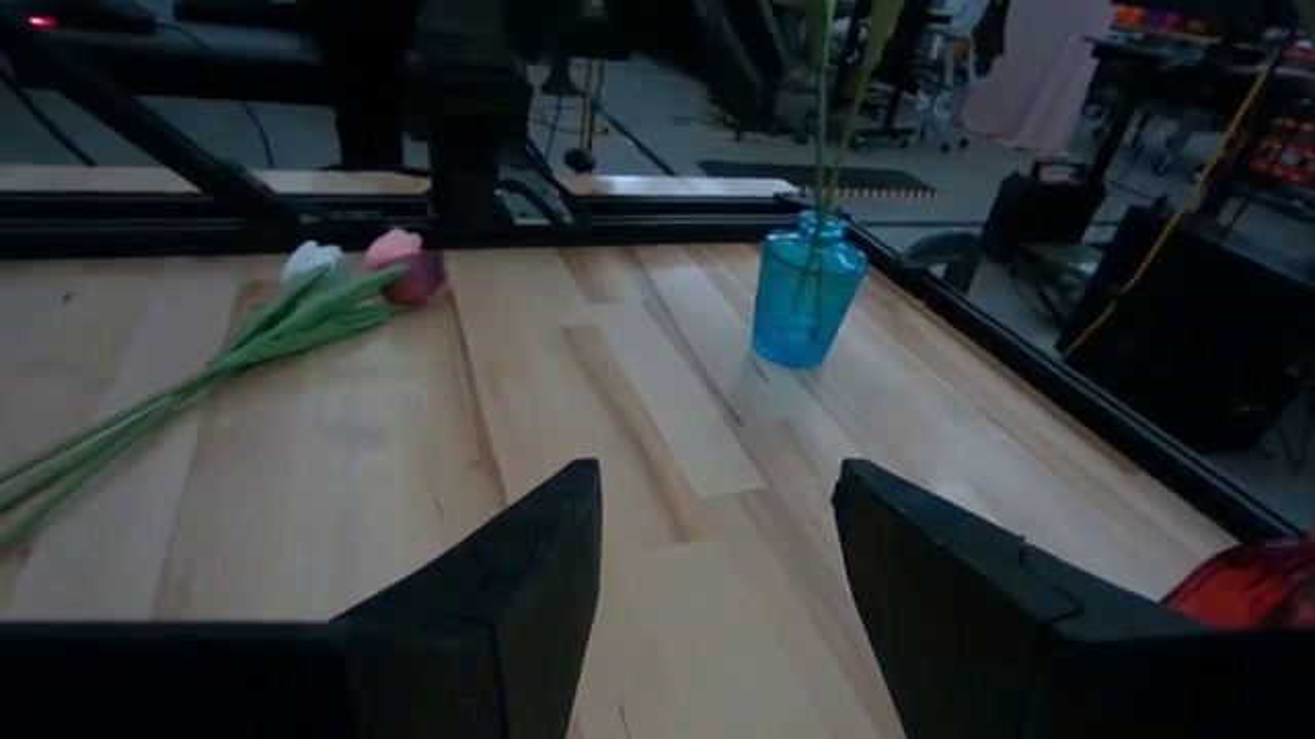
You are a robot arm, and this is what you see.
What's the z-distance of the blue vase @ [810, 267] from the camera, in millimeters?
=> Roughly 423 mm.
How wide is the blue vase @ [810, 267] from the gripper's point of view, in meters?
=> Maybe 0.062 m.
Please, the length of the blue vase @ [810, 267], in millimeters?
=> Probably 101 mm.
